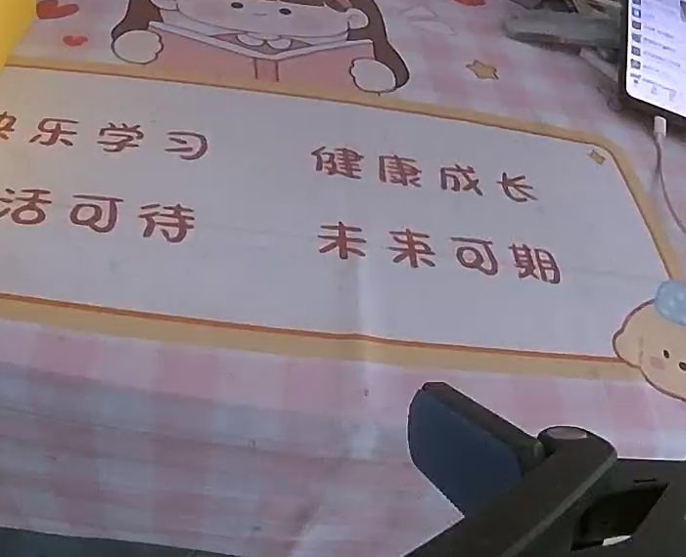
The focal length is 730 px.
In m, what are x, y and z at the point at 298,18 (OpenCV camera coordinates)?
(-0.029, -0.197, 0.529)

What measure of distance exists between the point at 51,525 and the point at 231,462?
0.421 feet

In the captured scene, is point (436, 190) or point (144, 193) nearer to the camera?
point (144, 193)

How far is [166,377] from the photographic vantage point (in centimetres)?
29.2

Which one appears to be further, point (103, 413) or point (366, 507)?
point (366, 507)

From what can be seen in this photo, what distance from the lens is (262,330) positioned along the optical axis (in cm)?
32.1

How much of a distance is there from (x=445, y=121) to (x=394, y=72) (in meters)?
0.060

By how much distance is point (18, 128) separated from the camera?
1.230 feet

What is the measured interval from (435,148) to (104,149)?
0.656 ft

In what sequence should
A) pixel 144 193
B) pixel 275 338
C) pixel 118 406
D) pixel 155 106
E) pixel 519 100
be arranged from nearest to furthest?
pixel 118 406 → pixel 275 338 → pixel 144 193 → pixel 155 106 → pixel 519 100

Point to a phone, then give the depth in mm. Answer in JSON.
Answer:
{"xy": [663, 35], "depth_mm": 543}

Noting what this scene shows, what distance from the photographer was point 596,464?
83 millimetres

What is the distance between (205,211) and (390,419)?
5.61 inches

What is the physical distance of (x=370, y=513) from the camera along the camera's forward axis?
33.6 cm

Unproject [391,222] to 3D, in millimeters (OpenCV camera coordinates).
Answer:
(26, -29, 388)

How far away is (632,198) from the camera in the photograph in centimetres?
45.9

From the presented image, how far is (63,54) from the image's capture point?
43.6 cm

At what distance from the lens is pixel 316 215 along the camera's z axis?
378 millimetres
